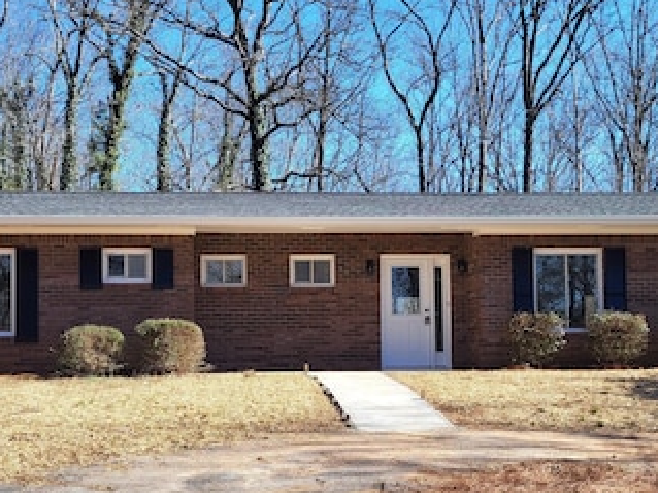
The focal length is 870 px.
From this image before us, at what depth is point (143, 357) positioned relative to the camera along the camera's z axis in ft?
44.4

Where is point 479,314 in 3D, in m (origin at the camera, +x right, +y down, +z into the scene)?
(2.57, 1.19, 15.07)

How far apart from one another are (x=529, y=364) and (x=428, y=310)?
199 cm

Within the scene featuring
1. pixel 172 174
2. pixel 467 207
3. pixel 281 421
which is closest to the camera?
pixel 281 421

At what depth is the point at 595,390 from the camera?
36.8 ft

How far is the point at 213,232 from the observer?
15.2 meters

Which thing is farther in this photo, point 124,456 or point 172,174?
point 172,174

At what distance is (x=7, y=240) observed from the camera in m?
14.2

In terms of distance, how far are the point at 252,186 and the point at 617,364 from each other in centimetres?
1346

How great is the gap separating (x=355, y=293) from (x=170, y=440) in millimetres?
7582

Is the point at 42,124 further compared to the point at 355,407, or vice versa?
the point at 42,124

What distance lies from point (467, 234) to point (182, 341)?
5372mm

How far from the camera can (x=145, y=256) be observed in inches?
573

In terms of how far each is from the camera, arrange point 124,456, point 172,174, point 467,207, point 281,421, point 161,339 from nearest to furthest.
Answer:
point 124,456, point 281,421, point 161,339, point 467,207, point 172,174

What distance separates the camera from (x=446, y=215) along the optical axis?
49.9 feet

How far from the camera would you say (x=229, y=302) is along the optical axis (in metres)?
15.1

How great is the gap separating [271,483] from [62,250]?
30.4 ft

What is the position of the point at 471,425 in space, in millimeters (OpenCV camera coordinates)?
(1512, 1916, 9230)

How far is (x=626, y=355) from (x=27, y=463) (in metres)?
10.7

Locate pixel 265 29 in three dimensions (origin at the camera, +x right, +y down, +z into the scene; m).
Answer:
(-1.93, -6.38, 26.55)

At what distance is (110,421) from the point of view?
29.2 feet

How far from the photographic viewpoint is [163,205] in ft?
51.5

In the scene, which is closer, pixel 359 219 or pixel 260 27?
pixel 359 219
